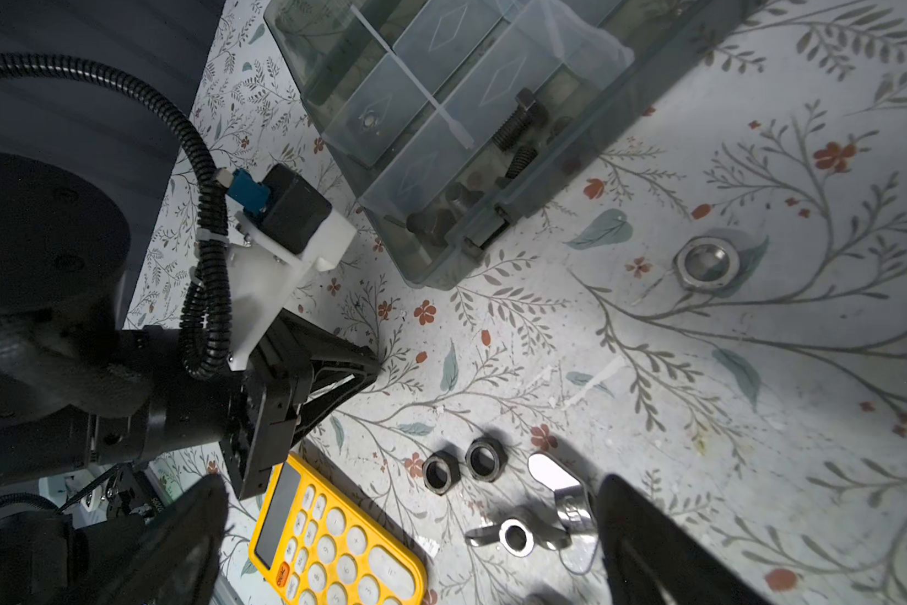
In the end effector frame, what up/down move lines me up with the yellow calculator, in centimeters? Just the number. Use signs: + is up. -18.7
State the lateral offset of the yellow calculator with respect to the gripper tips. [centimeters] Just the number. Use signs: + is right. -4.8
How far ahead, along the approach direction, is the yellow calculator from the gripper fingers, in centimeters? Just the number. 8.2
